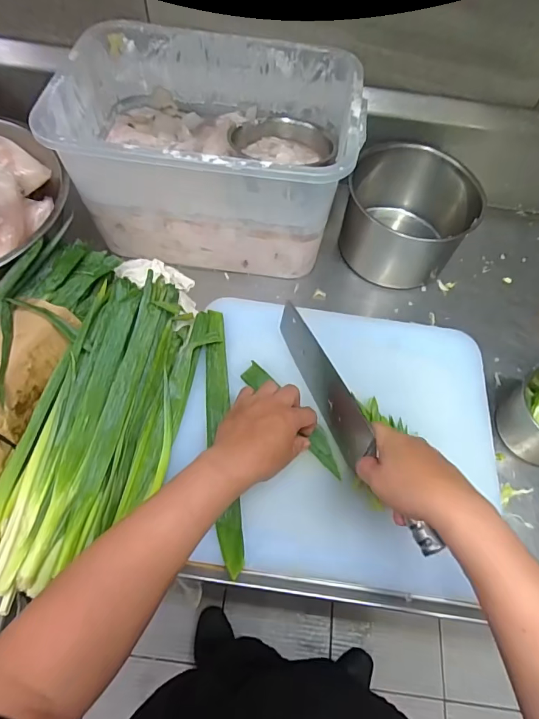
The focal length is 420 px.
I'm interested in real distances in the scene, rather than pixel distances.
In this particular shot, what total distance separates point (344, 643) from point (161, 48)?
136.3 cm

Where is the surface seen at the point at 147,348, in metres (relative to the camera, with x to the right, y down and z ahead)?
(-0.148, -0.014, 0.514)

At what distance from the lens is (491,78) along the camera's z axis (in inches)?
25.55

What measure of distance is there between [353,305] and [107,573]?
0.492 metres

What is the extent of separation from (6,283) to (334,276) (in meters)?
0.459

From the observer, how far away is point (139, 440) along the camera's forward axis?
49.2 centimetres

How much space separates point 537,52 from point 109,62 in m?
0.627

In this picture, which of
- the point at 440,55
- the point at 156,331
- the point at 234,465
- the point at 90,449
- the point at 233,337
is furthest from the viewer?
the point at 440,55

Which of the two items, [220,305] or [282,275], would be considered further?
[282,275]

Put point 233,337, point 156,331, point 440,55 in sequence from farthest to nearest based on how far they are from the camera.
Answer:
point 440,55
point 233,337
point 156,331

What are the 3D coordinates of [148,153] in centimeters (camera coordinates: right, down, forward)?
(-13.6, -23.2, 47.8)

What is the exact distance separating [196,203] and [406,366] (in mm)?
351

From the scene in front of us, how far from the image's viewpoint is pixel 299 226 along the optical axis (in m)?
0.572

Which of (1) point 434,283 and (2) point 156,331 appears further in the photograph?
(1) point 434,283

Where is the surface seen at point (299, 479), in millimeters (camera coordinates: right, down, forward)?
(34, 138, 489)

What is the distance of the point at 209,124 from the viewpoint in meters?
0.691

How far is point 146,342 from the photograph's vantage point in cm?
51.6

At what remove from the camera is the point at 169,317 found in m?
0.556

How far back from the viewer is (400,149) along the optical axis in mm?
639

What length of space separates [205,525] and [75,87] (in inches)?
23.13

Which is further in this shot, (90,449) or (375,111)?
(375,111)

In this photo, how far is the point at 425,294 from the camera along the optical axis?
26.77 inches

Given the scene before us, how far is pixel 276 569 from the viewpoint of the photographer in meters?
0.454
